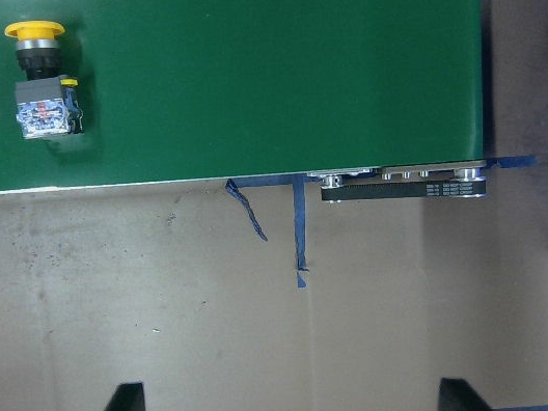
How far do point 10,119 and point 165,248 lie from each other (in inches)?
6.57

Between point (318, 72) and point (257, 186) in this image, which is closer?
point (318, 72)

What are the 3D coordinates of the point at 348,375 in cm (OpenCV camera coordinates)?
(7.1, 16.3, 46.2)

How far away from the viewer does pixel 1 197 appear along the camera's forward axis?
17.04 inches

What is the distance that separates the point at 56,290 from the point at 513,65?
0.46 metres

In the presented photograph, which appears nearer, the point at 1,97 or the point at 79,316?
the point at 1,97

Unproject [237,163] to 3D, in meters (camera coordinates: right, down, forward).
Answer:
(-0.028, -0.032, 0.367)

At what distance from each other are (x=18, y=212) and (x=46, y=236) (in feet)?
0.11

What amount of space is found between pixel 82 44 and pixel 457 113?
11.18 inches

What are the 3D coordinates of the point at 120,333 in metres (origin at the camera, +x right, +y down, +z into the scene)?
(-0.145, 0.122, 0.450)

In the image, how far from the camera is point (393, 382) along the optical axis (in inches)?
18.27

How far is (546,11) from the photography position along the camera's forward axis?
1.420 feet

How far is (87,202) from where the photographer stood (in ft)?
1.43

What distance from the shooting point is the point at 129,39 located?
357 millimetres

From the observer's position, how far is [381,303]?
45.6 cm

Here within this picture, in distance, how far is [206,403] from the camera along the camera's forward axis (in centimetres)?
46.0

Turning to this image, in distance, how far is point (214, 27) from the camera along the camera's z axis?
357mm

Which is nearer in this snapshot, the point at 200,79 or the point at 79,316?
the point at 200,79

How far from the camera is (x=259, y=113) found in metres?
0.36

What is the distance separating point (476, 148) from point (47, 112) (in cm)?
31.7

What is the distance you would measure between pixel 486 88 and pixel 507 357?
25.2 centimetres
